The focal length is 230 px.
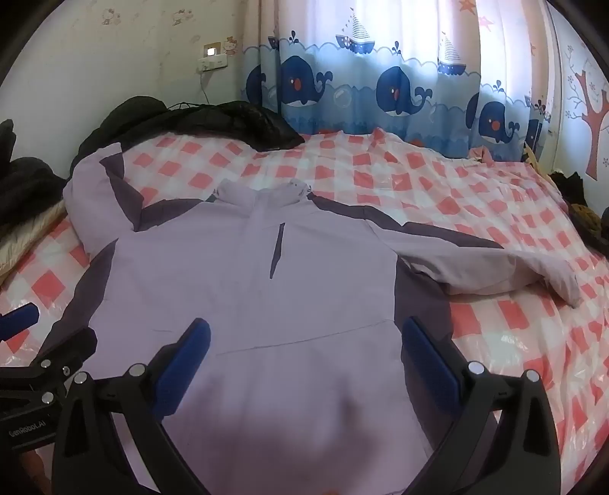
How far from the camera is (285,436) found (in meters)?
0.142

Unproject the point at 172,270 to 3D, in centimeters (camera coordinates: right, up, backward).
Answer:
(-19.1, -2.4, -29.9)

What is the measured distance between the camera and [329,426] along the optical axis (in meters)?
0.147

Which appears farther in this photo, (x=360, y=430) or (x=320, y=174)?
(x=320, y=174)

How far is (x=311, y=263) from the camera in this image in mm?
327

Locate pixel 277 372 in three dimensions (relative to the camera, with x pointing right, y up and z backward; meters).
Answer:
(-0.026, -0.107, -0.192)

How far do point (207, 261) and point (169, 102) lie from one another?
41.19 inches

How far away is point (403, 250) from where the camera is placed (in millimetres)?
325

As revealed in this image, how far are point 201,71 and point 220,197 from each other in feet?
2.823

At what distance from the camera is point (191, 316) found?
245mm

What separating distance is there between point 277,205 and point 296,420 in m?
0.392

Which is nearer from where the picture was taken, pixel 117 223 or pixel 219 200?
pixel 117 223

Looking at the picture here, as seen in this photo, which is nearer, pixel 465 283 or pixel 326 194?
pixel 465 283

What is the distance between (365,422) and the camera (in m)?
0.147

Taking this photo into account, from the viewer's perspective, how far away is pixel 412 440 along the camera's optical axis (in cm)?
12.9

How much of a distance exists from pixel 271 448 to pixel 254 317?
145mm

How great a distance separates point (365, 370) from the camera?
186 millimetres

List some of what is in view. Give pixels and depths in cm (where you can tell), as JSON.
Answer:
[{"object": "tree sticker", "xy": [593, 126]}, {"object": "jacket", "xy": [247, 274], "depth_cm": 31.3}]
